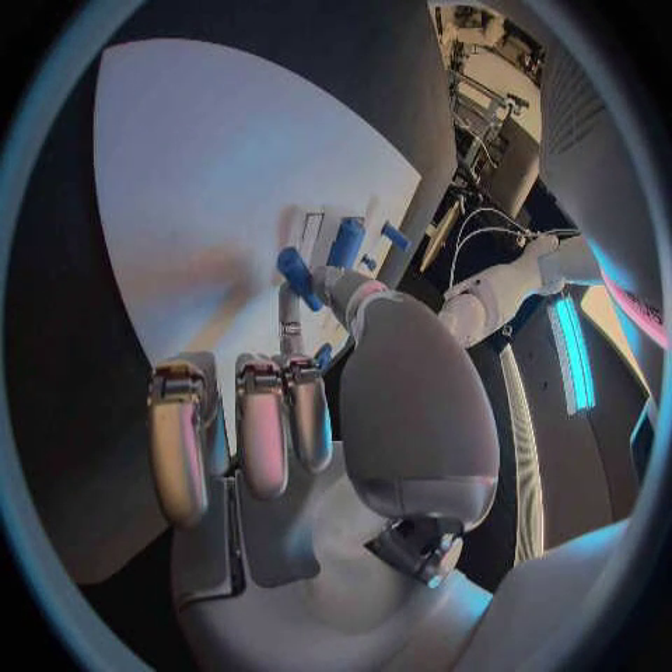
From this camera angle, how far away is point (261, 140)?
0.070m

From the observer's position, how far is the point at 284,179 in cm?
9.5

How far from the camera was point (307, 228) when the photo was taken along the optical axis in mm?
134

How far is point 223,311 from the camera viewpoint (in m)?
0.116

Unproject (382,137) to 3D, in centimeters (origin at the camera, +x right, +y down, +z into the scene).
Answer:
(4.7, -14.5, 13.3)

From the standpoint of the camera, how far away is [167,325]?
85mm

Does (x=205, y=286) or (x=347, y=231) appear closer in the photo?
(x=205, y=286)

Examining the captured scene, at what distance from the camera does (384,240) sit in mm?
280

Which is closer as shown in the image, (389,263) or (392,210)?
(392,210)

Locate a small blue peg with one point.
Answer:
(293,266)

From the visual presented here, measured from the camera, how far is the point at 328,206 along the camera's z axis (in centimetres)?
13.8

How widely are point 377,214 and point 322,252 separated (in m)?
0.095

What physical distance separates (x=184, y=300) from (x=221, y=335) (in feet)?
0.138

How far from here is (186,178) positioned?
56mm

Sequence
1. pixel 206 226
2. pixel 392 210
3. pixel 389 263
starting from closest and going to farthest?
pixel 206 226
pixel 392 210
pixel 389 263

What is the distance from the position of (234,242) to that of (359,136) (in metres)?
0.112

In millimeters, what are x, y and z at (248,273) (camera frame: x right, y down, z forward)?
(-55, -33, 117)

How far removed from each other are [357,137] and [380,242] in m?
0.168
